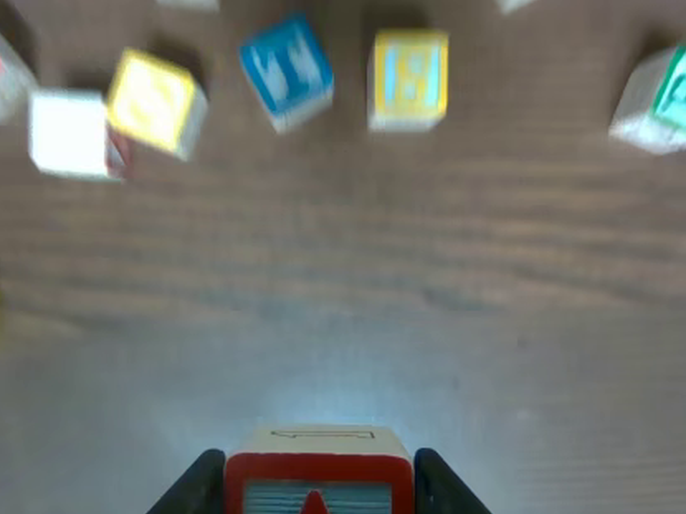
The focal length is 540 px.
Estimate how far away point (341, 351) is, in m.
0.262
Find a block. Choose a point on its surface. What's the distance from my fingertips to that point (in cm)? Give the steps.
Where the fingertips would meet: pixel (304, 481), depth ≈ 9.5 cm
Block: pixel (285, 65), depth ≈ 21.8 cm
Forward = object depth − fingertip depth = 21.8 − 9.5 = 12.3 cm
Right of the fingertips ≈ -0.9 cm
Down from the fingertips ≈ -12.6 cm
Straight-line distance = √(forward² + right² + down²) = √(12.3² + (-0.9)² + (-12.6)²) = 17.6 cm
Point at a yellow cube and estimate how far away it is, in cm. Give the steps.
Location: (157, 101)
Edges: (142, 141), (172, 64)
Apparent size = √((172 − 142)² + (141 − 64)²) = 83 px
Real size ≈ 3.3 cm
Distance = focal length × real size / apparent size = 540 × 3.3 / 83 = 21.5 cm
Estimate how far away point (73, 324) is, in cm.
26.0
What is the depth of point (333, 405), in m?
0.265
